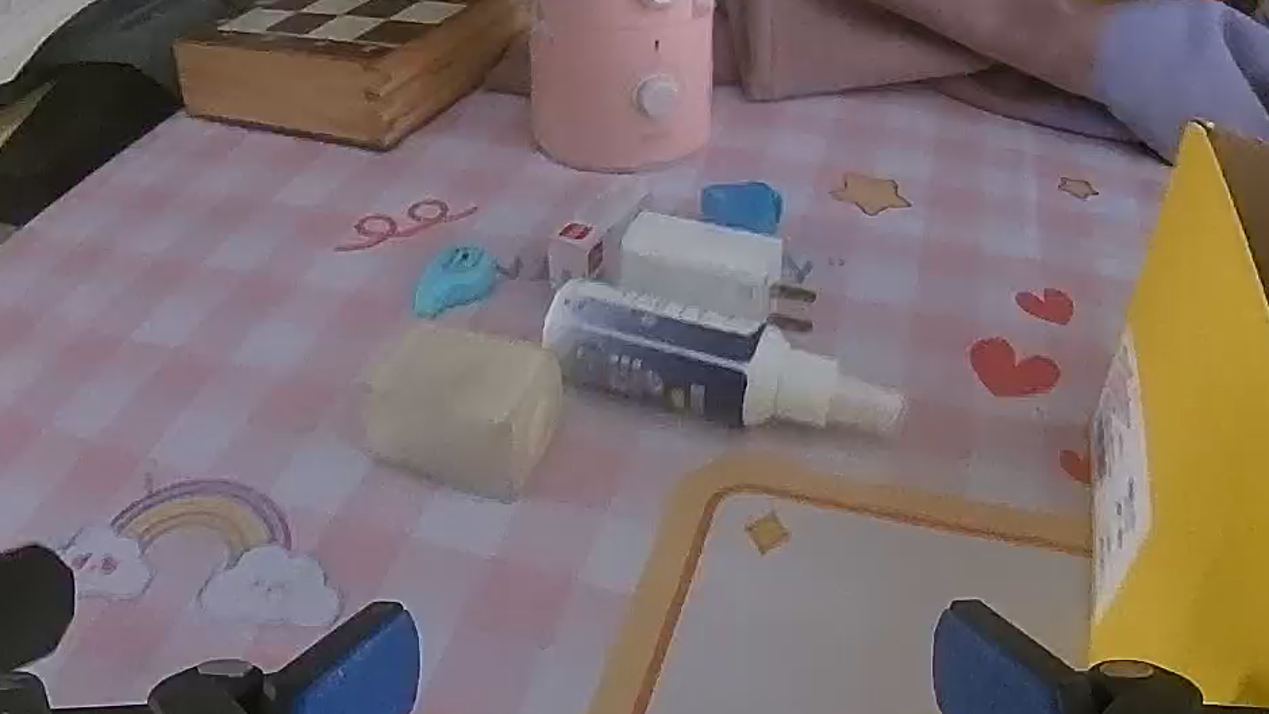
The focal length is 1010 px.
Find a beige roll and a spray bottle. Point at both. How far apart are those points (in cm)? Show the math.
Beige roll: at (462, 410), depth ≈ 30.4 cm
Spray bottle: at (692, 369), depth ≈ 32.3 cm
Difference across the image ≈ 7.1 cm
Depth difference = 32.3 − 30.4 = 1.9 cm
Distance = √(difference across the image² + depth difference²) = √(7.1² + 1.9²) = 7.3 cm
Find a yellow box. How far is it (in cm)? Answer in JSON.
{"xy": [1219, 423], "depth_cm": 20.3}
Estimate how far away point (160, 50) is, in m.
0.524
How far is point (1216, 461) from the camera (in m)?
0.200
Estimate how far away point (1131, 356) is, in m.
0.294
